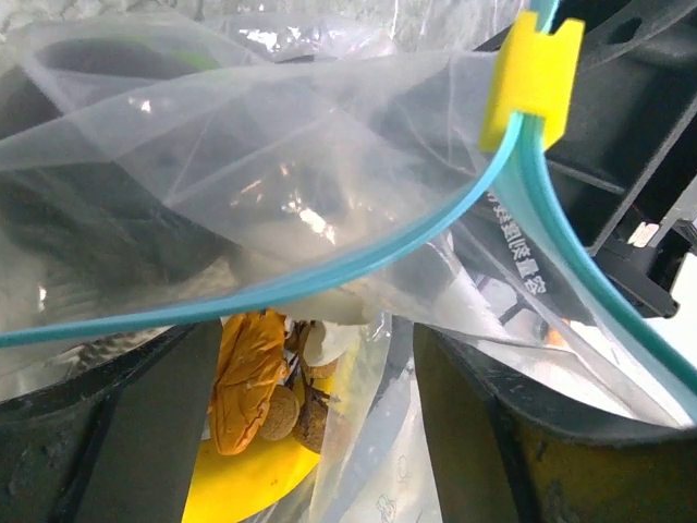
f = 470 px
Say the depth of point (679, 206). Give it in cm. 15.3 centimeters
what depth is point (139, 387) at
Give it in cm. 8.8 centimeters
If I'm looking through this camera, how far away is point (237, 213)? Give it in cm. 14.4 centimeters
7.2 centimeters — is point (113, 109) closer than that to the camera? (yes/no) no
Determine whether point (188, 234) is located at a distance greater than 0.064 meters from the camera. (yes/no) yes
